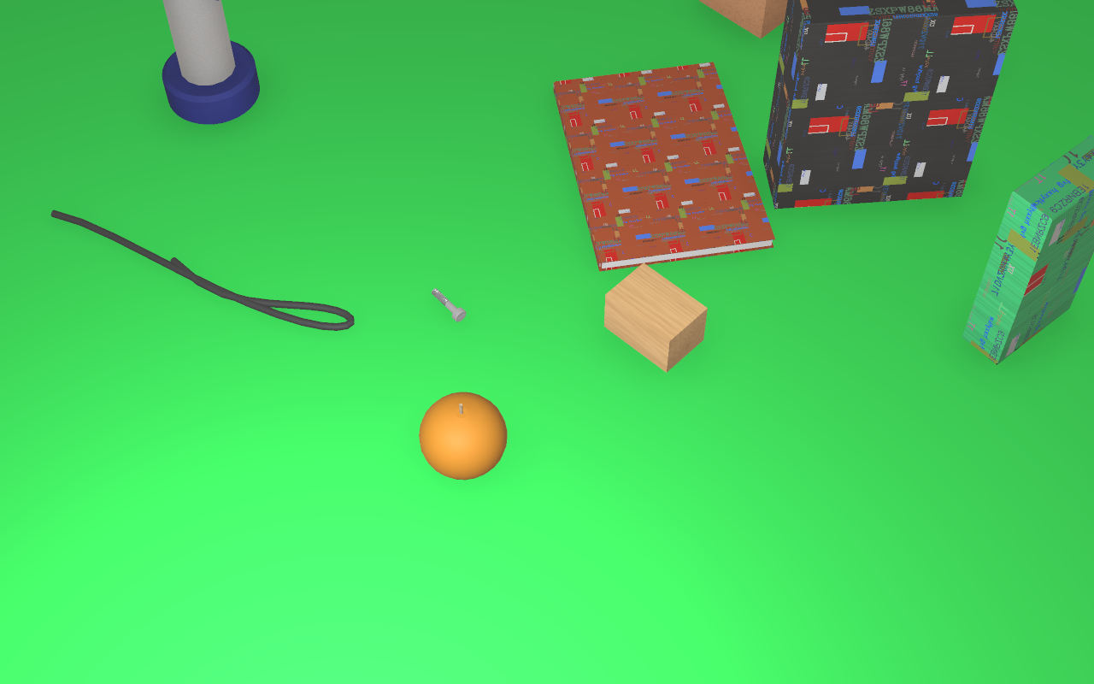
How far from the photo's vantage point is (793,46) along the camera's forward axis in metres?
1.230

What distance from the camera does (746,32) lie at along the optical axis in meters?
1.487

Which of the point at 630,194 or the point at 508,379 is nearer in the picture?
the point at 508,379

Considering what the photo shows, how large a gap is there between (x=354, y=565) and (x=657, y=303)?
314mm

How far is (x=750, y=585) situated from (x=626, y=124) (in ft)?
1.524

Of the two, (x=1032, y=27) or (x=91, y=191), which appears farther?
(x=1032, y=27)

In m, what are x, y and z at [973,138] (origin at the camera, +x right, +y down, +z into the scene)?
(0.357, -0.170, 1.300)

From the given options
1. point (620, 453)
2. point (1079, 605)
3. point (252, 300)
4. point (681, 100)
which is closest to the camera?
point (1079, 605)

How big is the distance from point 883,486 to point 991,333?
160 millimetres

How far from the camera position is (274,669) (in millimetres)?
1090

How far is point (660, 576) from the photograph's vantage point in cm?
113.3

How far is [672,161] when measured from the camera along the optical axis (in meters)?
1.369

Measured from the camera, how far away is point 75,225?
1341 mm

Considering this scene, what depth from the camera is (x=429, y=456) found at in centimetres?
115.4

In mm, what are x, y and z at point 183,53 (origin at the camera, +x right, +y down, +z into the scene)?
(-320, -254, 1369)

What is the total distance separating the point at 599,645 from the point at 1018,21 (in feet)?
2.543

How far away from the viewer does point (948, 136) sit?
1.295 meters
